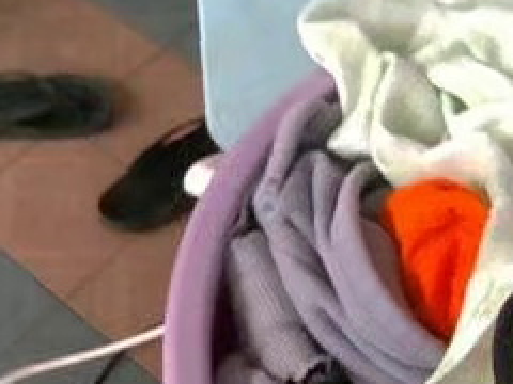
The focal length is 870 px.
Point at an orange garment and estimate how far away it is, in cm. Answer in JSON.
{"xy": [434, 220], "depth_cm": 25.2}
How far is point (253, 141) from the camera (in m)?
0.32
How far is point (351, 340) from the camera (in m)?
0.26
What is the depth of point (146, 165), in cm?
102.1
